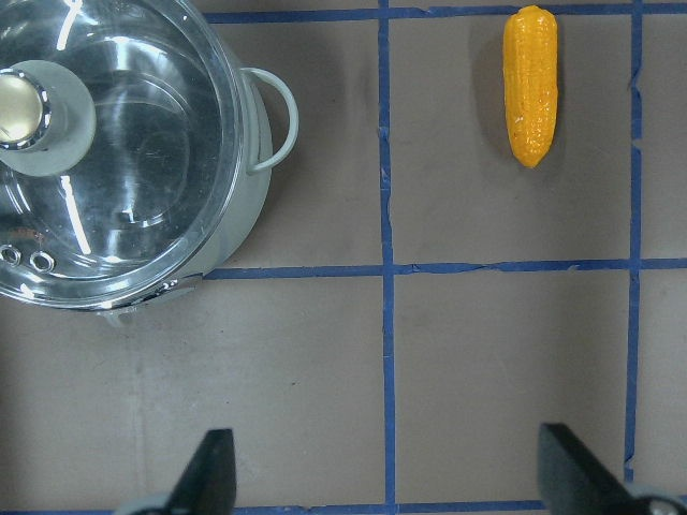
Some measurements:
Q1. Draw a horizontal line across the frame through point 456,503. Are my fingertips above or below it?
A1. above

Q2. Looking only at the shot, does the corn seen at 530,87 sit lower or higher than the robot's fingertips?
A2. higher

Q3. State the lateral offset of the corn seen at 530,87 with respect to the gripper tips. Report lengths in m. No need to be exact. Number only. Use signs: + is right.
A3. +0.15

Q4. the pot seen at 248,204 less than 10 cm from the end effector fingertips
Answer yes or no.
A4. no

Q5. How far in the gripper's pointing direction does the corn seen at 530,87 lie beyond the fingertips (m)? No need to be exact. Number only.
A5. 0.28

